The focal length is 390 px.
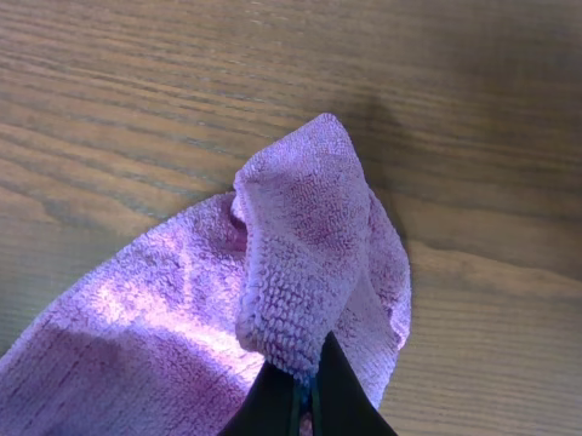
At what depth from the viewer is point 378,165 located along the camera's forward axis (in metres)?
0.232

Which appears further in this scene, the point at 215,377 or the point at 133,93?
the point at 133,93

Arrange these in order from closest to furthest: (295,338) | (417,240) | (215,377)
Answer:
(295,338), (215,377), (417,240)

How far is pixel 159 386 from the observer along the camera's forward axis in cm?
20.9

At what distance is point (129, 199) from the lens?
0.230 meters

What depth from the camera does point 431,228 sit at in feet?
0.747

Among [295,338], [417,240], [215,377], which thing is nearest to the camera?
[295,338]

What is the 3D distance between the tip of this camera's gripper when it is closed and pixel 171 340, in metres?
0.135

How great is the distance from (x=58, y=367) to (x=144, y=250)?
7.4 cm

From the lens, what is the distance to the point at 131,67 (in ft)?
0.779

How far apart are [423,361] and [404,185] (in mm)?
101

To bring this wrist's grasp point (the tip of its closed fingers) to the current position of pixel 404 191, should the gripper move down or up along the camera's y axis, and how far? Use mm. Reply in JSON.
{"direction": "up", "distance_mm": 50}

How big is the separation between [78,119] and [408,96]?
19.7 centimetres

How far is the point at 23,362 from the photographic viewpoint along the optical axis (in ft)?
0.672

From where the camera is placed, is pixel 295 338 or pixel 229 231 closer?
pixel 295 338

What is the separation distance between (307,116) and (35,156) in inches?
6.34

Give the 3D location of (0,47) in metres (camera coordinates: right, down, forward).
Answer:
(-0.175, -0.103, 0.239)

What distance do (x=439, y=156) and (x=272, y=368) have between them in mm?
194

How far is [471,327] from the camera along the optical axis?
22.2cm

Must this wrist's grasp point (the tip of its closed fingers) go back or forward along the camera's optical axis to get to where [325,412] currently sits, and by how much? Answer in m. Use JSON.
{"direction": "back", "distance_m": 0.034}

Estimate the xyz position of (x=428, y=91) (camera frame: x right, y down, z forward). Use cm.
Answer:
(8.4, -7.7, 23.6)

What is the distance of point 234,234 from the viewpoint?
0.210m

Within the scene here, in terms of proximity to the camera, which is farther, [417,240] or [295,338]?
[417,240]

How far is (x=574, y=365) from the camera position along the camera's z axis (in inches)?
8.66

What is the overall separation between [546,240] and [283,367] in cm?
21.7

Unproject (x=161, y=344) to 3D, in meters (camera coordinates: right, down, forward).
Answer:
(-0.068, 0.067, 0.209)

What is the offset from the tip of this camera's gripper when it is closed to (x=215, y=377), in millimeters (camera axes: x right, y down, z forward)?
(-41, 49, 111)
